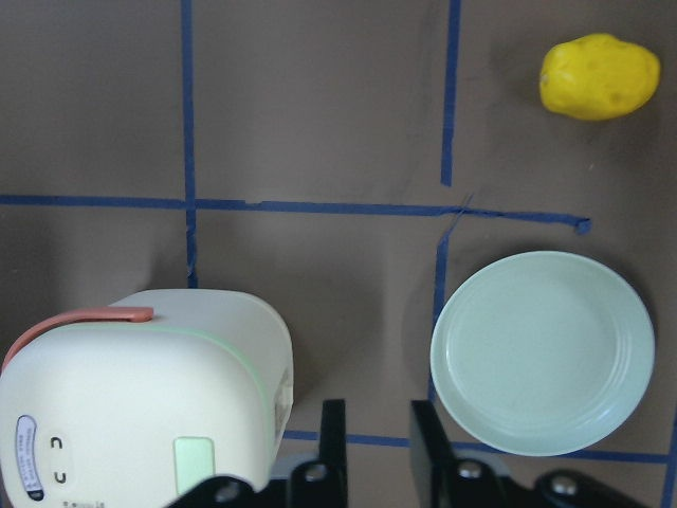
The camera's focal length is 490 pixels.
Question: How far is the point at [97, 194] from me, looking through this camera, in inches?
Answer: 18.9 inches.

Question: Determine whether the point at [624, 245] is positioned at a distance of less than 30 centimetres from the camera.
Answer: No.

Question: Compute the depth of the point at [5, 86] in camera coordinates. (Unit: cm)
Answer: 46.8 centimetres.

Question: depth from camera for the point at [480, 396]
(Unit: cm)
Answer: 46.5 centimetres.

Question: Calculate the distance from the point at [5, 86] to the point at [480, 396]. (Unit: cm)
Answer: 54.4 centimetres.

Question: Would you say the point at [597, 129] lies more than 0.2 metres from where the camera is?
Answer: Yes.

